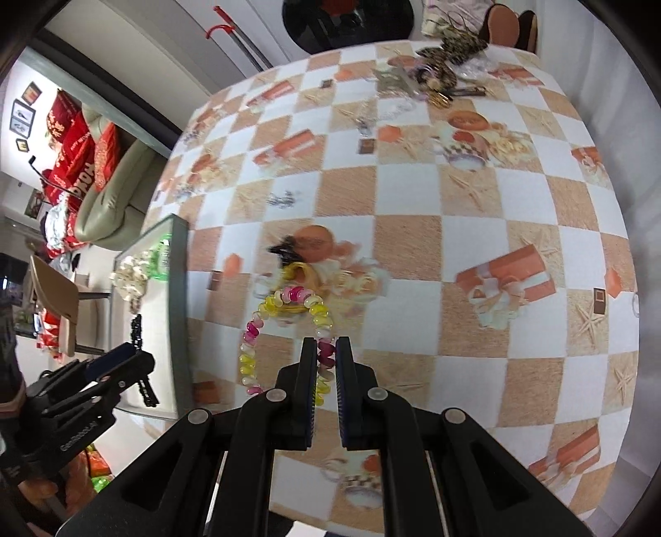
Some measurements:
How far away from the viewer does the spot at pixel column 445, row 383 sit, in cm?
Roughly 18.5 centimeters
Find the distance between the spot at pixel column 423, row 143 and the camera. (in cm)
Roughly 24.2 centimeters
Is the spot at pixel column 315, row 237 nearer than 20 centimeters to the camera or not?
No
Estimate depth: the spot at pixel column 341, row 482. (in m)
Roughly 0.189 meters
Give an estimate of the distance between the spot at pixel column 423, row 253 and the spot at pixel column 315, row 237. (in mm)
Roughly 111 millimeters
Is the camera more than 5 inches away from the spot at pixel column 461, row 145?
Yes
